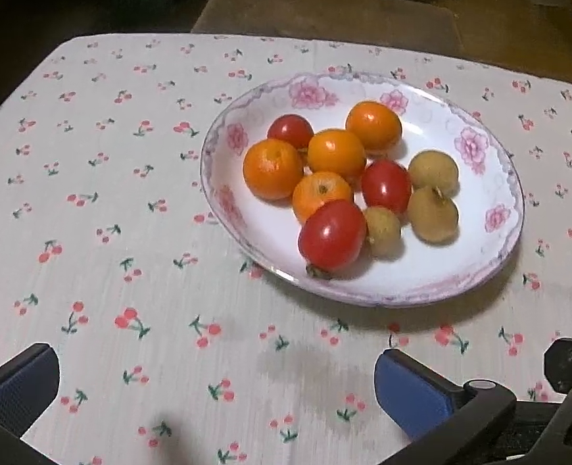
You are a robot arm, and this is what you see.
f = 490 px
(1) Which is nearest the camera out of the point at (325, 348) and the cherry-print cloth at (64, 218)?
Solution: The point at (325, 348)
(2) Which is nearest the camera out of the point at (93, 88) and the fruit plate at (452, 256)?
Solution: The fruit plate at (452, 256)
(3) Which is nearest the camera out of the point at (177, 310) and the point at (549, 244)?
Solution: The point at (177, 310)
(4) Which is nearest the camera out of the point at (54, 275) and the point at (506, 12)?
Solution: The point at (54, 275)
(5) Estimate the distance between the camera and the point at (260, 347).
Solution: Around 23.2 cm
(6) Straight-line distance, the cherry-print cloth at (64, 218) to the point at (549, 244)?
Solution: Around 30.1 cm
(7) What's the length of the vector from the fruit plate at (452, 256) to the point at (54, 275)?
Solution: Around 21.7 cm
